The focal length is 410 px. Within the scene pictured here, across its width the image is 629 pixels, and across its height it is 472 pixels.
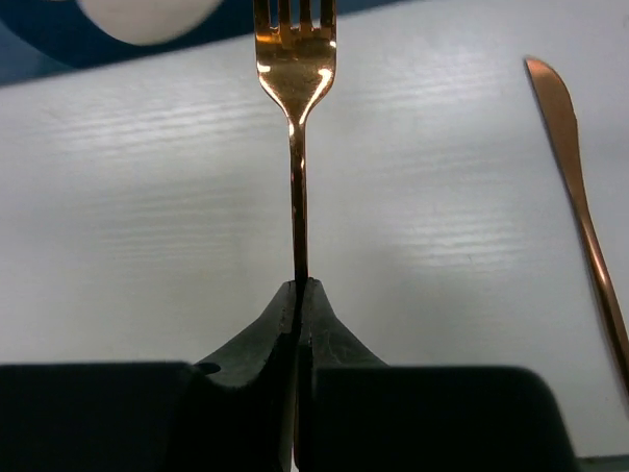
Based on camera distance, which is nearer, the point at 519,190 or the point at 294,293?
the point at 294,293

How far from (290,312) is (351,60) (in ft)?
0.433

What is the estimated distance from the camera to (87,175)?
0.678 feet

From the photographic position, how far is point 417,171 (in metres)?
0.203

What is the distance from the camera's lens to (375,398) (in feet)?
0.106

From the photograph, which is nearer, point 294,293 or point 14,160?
point 294,293

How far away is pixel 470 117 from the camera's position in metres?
0.196

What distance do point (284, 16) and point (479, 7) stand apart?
11.4cm

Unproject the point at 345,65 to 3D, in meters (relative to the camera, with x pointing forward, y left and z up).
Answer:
(0.192, -0.014, 0.080)

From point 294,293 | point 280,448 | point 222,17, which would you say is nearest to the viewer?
point 280,448

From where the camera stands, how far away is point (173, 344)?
0.227 meters

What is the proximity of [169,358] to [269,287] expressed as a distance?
0.072 m

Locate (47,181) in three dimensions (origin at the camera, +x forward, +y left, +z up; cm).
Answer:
(20.7, 13.5, 2.7)

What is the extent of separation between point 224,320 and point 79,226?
89 millimetres

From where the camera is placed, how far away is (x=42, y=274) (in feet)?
0.718

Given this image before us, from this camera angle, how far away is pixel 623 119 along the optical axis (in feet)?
0.639

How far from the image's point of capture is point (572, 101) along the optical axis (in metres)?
0.193

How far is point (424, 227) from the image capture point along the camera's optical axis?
20.9 cm

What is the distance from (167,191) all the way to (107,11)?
0.085m

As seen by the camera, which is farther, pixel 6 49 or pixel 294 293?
pixel 6 49

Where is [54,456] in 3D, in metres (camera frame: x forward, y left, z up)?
(0.030, 0.019, -0.016)

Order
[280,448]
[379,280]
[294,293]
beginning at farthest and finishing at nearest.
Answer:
[379,280], [294,293], [280,448]

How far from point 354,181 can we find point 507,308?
0.107 metres
